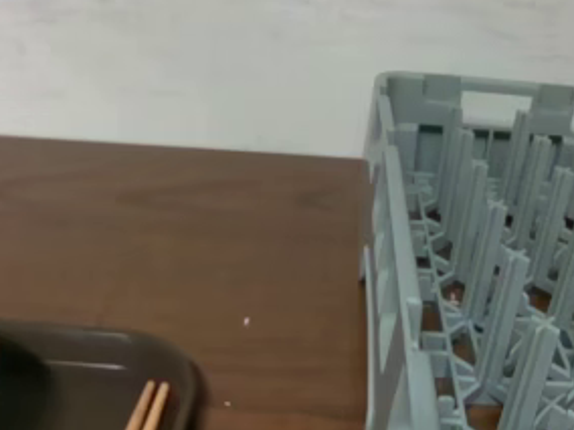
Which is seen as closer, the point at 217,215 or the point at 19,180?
the point at 217,215

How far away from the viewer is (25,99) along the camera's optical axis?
61.6 centimetres

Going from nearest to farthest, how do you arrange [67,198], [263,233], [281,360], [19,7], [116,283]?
[281,360]
[116,283]
[263,233]
[67,198]
[19,7]

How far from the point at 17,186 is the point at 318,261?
25.2cm

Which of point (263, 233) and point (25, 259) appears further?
point (263, 233)

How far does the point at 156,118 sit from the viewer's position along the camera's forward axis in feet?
2.015

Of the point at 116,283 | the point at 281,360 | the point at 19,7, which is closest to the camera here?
the point at 281,360

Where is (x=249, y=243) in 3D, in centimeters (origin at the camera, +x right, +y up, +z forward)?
(-2.5, -2.1, 47.7)

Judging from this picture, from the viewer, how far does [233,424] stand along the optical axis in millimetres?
324

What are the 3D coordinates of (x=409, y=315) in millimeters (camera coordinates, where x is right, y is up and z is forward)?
(42, -35, 220)

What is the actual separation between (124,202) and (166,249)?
7.9cm

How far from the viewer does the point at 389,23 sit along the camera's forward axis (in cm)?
55.9

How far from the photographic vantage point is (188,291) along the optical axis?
422 mm

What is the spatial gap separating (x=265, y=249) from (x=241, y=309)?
2.81 inches

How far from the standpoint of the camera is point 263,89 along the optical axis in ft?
1.950

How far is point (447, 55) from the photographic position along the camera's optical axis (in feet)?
1.858

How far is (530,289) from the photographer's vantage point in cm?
43.5

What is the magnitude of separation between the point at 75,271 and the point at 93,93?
222mm

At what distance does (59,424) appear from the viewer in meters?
0.321

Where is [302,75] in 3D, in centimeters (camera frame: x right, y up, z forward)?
(1.5, 12.1, 58.6)

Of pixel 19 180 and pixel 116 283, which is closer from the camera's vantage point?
pixel 116 283

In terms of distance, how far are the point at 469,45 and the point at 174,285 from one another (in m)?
0.327

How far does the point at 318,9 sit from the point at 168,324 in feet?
0.998
